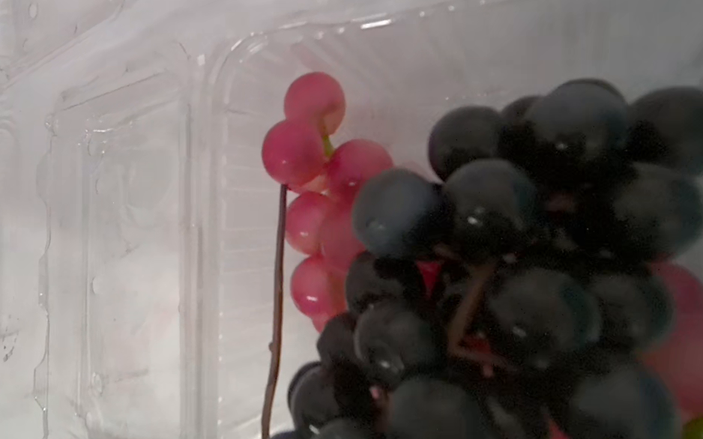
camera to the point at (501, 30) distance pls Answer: The depth is 17.0 centimetres.
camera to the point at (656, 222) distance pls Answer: The depth is 11.4 centimetres.
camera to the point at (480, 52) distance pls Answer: The depth is 17.2 centimetres.
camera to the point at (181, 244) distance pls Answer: The depth is 21.2 centimetres.
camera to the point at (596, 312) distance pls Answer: The depth is 11.2 centimetres.
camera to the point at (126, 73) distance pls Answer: The depth is 22.3 centimetres.
